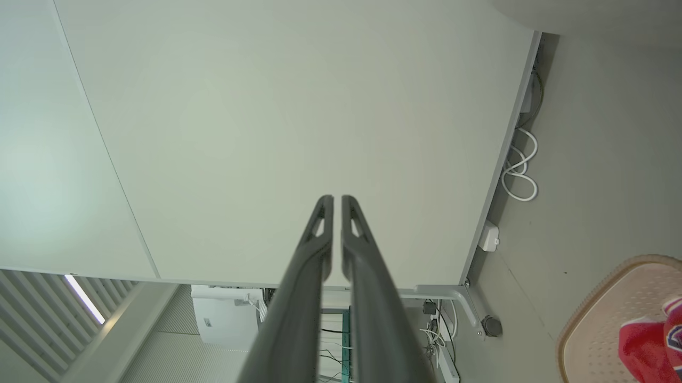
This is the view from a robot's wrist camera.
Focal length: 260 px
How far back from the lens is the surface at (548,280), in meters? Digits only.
0.631
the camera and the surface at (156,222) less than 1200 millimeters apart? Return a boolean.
true
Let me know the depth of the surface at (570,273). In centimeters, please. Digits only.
56.6
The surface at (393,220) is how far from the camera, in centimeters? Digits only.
83.9
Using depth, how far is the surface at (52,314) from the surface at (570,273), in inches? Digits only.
138.4
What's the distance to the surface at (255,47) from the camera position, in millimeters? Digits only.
606
